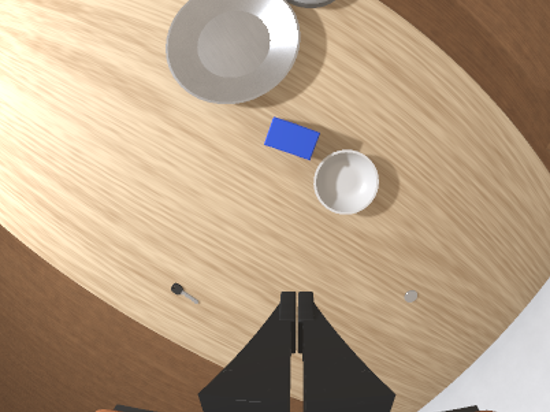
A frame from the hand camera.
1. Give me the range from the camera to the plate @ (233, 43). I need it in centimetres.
about 34.9 centimetres
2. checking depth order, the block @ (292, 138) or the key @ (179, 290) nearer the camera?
the block
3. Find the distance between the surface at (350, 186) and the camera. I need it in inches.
about 15.4 inches
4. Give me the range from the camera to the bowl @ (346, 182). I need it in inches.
about 15.3 inches
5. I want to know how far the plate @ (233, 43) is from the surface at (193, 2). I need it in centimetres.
about 7.8 centimetres
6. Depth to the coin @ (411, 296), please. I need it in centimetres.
about 43.1 centimetres
